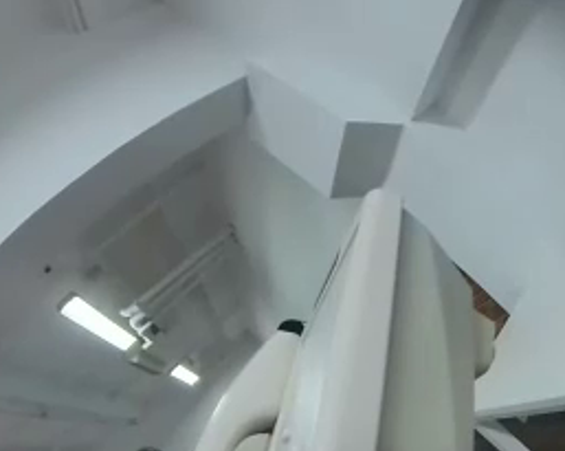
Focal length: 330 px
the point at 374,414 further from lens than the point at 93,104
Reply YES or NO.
NO
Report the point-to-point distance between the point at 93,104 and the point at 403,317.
106.4 cm
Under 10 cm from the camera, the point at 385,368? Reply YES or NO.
YES
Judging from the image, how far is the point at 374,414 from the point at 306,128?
91.0 cm
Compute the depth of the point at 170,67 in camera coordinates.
96.6 cm
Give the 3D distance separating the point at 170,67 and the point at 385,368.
107.8 cm
